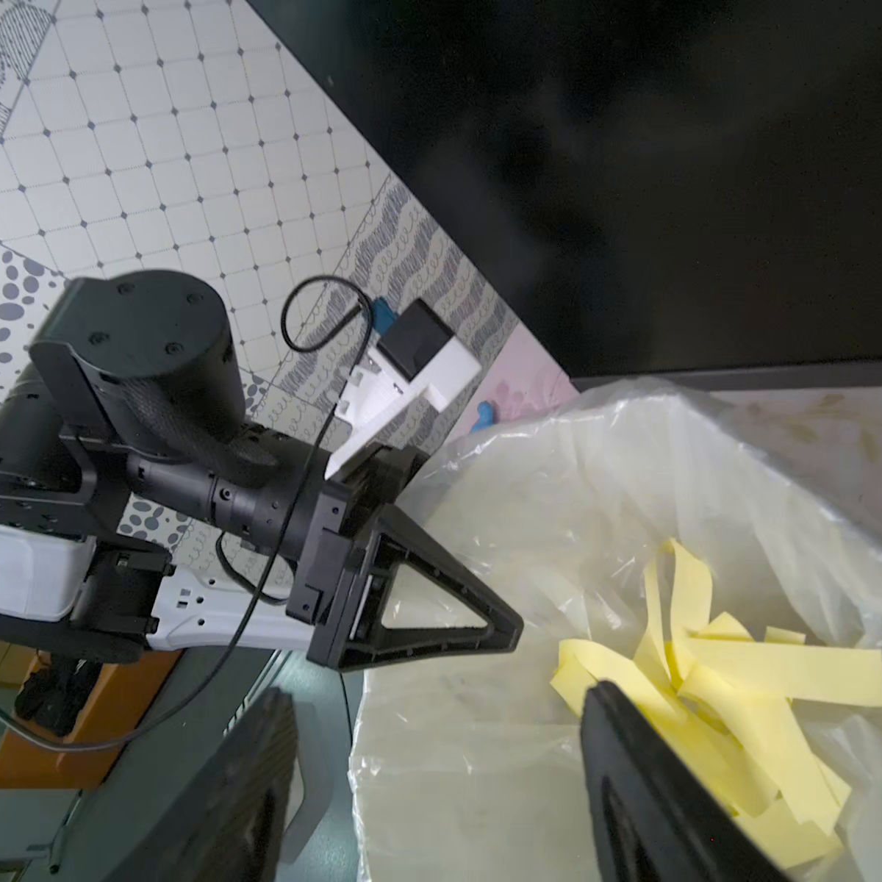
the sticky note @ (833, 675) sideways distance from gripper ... 0.151 metres right
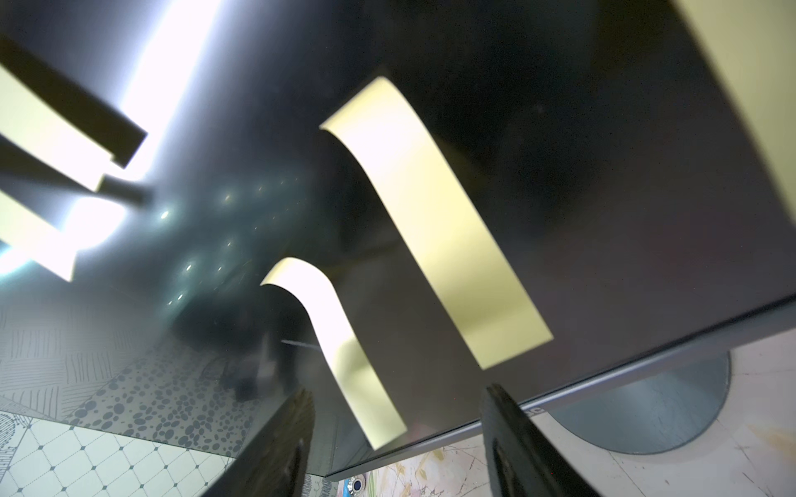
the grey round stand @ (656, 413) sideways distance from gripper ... 0.243 metres right
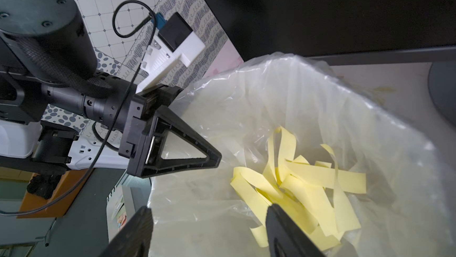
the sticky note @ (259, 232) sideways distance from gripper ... 0.059 metres right
